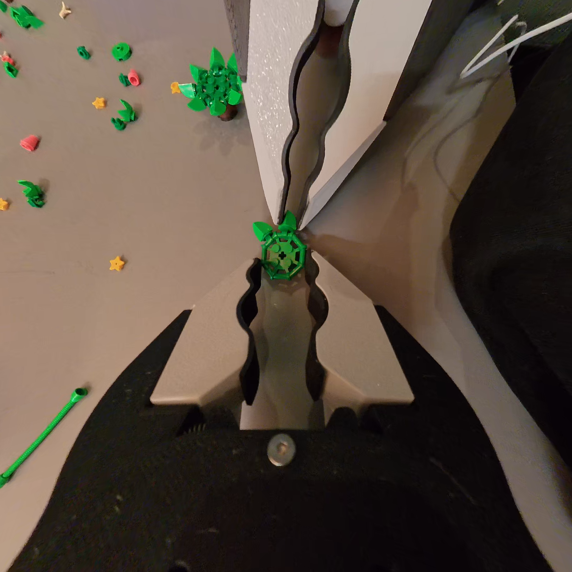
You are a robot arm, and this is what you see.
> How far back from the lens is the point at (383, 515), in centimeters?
4.2 centimeters.
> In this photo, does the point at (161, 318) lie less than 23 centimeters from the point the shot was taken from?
Yes.
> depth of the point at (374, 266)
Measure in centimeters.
14.6 centimeters.
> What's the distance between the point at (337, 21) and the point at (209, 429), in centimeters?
18.6 centimeters.
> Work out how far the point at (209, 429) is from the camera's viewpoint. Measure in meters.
0.062 meters.
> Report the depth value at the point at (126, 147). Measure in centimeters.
18.5 centimeters.
